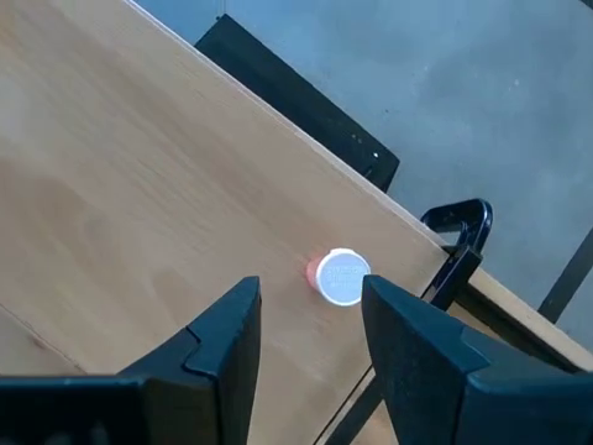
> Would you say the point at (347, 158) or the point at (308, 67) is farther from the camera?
the point at (308, 67)
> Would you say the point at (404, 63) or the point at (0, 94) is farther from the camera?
the point at (404, 63)
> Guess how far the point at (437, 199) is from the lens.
1.28 m
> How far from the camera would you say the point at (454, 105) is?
1.32 m
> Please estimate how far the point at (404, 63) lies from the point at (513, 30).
0.41 m
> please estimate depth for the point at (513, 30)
1.38 m
